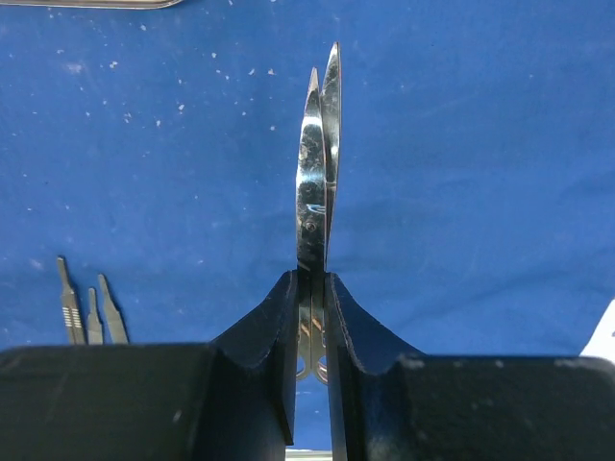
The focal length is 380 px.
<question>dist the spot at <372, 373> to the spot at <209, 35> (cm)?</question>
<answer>16.5 centimetres.</answer>
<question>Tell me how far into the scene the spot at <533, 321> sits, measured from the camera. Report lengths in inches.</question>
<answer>10.3 inches.</answer>
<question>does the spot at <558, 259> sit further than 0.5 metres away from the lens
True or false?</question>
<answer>False.</answer>
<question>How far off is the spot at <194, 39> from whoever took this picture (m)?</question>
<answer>0.162 metres.</answer>
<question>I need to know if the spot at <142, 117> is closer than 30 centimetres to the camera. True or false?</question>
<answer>True.</answer>
